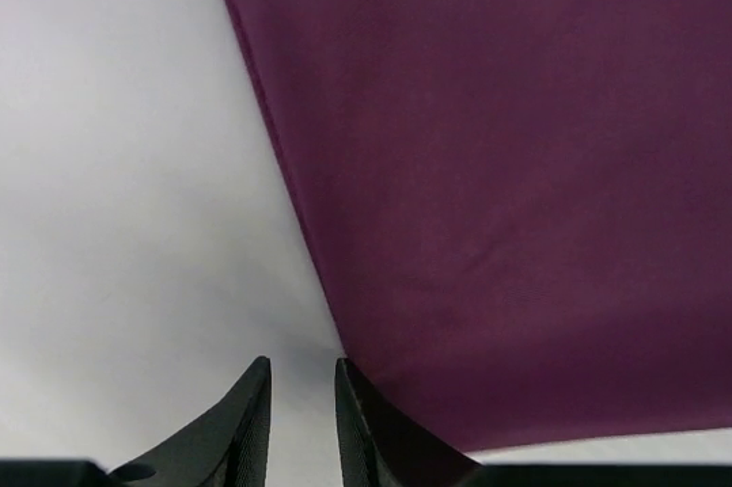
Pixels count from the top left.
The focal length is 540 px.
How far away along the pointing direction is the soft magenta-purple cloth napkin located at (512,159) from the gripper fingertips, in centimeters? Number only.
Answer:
2.7
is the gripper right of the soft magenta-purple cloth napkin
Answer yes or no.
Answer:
no
